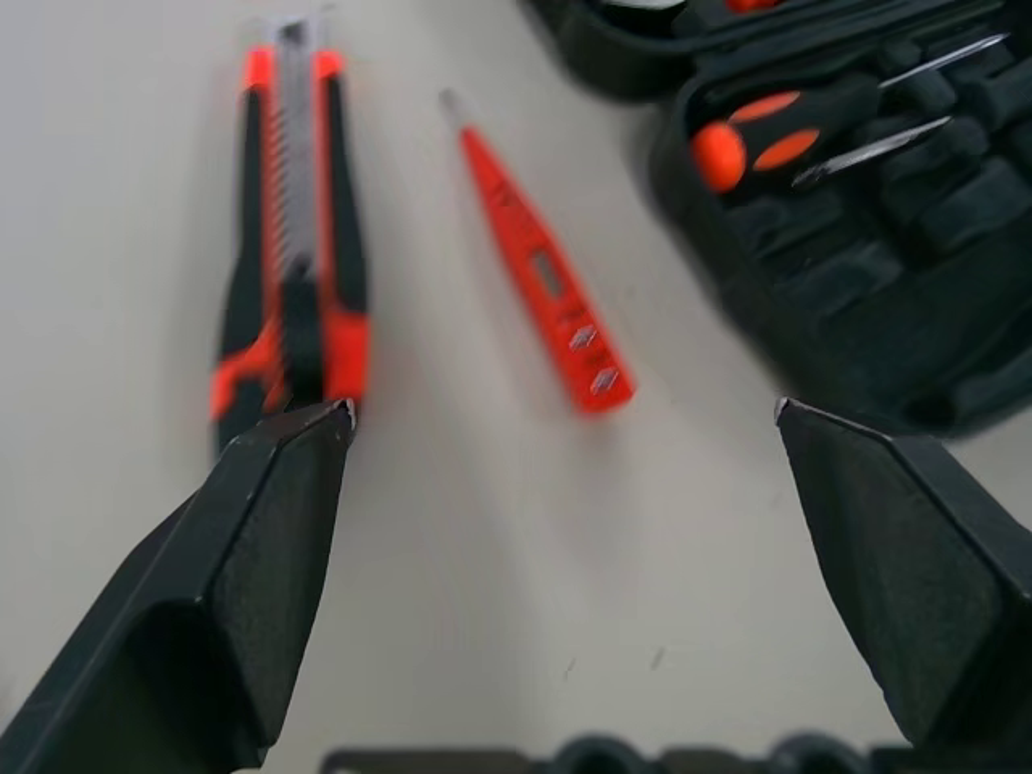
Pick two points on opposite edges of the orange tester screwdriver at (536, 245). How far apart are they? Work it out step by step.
Actual size ≈ 1.7 cm
Endpoints: (505, 262), (554, 237)
Size in pixels = √((554 − 505)² + (262 − 237)²) = 55 px
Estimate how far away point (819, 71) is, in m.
0.228
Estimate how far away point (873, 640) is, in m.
0.077
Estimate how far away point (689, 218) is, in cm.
20.1
